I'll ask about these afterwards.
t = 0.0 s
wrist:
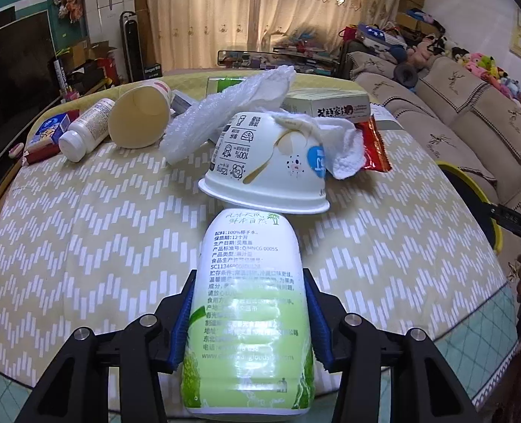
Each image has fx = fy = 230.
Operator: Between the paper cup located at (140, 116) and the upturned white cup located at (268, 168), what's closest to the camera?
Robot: The upturned white cup
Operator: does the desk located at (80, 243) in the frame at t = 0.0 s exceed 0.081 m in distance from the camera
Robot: Yes
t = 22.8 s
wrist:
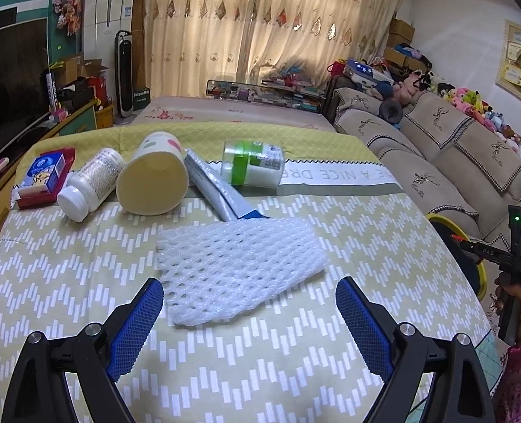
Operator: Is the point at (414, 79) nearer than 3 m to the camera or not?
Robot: Yes
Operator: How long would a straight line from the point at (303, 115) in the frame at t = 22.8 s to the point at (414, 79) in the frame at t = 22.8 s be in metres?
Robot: 1.282 m
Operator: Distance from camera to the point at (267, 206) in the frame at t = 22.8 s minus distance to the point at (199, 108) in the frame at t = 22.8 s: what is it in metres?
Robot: -1.620 m
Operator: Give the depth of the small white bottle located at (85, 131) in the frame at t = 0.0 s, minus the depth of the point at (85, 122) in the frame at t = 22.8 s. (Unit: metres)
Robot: -1.171 m
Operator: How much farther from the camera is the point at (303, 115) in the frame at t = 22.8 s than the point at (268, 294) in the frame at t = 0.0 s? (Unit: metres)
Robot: 2.052 m
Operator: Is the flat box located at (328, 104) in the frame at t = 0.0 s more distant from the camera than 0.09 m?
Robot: Yes
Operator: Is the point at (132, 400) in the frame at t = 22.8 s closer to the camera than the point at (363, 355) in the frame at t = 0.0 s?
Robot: No
